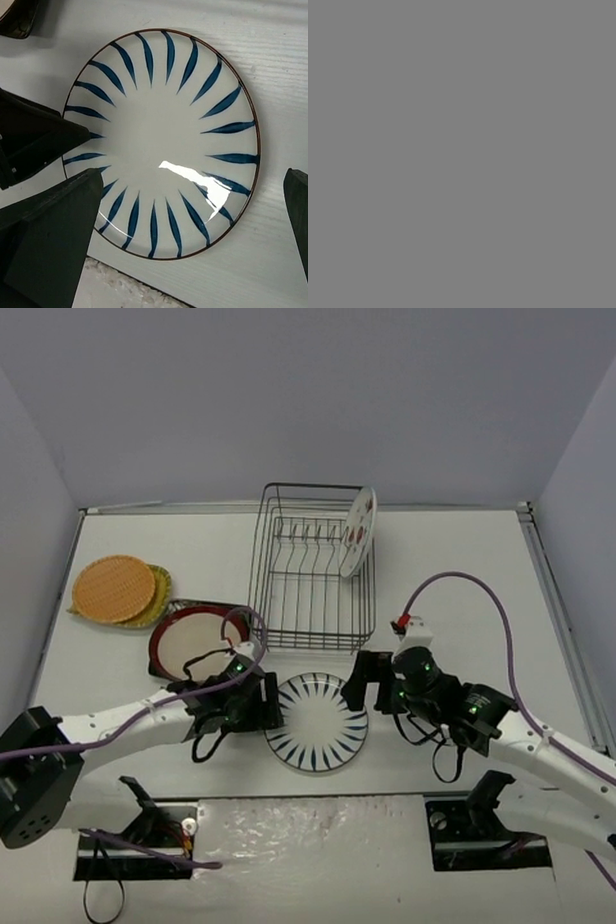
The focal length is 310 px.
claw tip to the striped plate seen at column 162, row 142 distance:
140 mm
